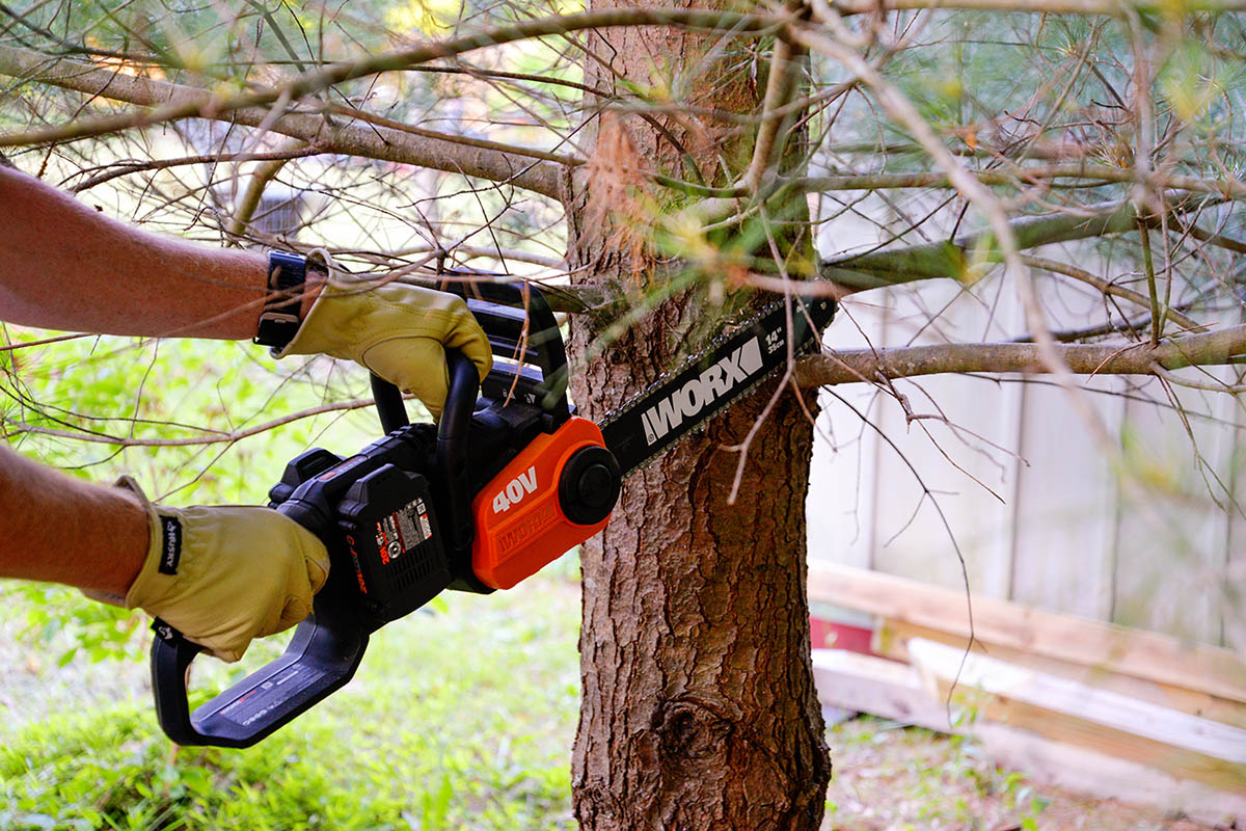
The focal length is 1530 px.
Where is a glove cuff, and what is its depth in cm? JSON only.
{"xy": [156, 550], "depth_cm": 135.7}
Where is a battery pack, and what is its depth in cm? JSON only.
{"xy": [394, 541], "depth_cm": 149.6}
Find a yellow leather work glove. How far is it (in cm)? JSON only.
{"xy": [395, 334], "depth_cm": 151.4}
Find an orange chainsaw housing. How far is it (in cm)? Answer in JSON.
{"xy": [530, 508], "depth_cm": 159.1}
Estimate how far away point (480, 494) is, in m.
1.571
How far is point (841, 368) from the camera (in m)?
1.641
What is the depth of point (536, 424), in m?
1.600
